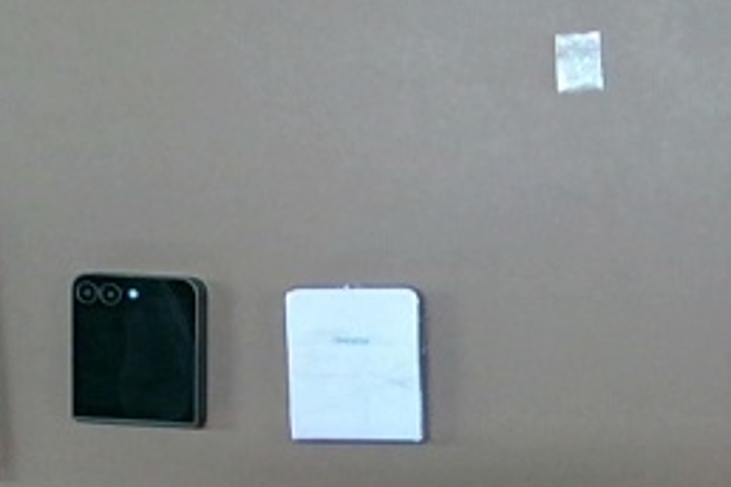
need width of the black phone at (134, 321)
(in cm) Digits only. 7.6
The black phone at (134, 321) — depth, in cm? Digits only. 61.2
